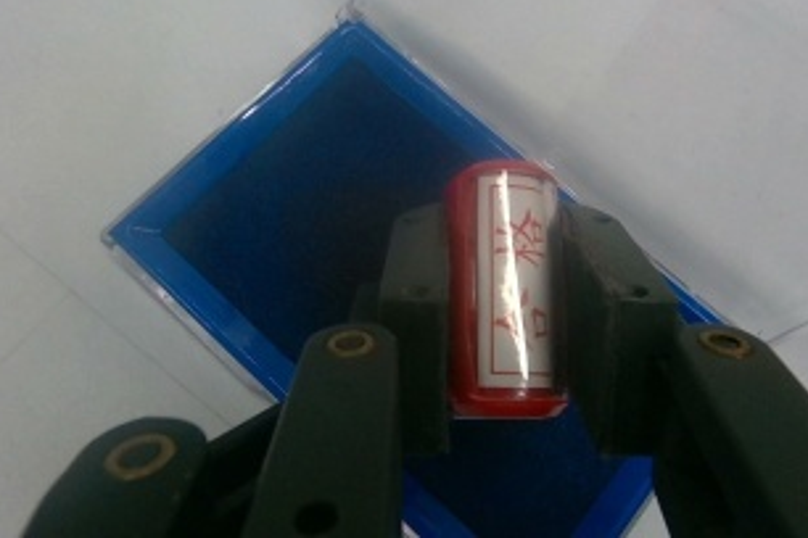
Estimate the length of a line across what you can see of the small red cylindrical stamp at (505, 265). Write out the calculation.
Real size ≈ 4.2 cm
Edge pixels: (502, 161), (510, 417)
Size in pixels = sqrt((510 - 502)^2 + (417 - 161)^2) = 256 px
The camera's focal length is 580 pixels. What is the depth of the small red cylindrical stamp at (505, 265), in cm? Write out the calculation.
Distance from the camera = focal length * real size / size in pixels = 580 * 4.2 / 256 = 9.5 cm
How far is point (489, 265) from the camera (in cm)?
9.3
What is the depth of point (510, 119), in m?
0.17
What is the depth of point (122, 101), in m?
0.16
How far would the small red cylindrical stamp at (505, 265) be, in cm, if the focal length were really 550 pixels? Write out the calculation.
Distance from the camera = focal length * real size / size in pixels = 550 * 4.2 / 256 = 9.0 cm
